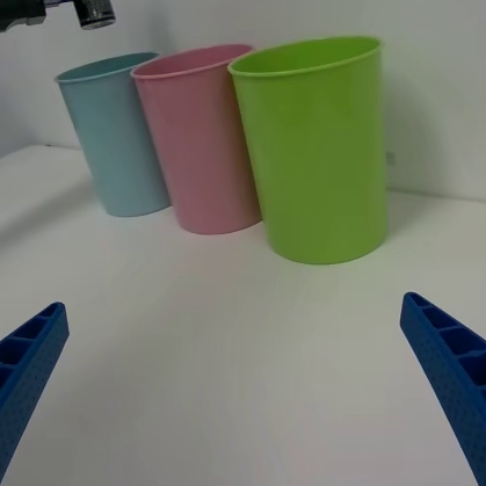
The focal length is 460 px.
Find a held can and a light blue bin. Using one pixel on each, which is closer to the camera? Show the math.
Held can: at (94, 8), depth ≈ 56.4 cm
Light blue bin: at (114, 137), depth ≈ 62.7 cm
Comparison: 56.4 < 62.7
Closer: held can
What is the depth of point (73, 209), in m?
0.76
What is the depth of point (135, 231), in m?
0.65
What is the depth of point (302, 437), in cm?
33.2
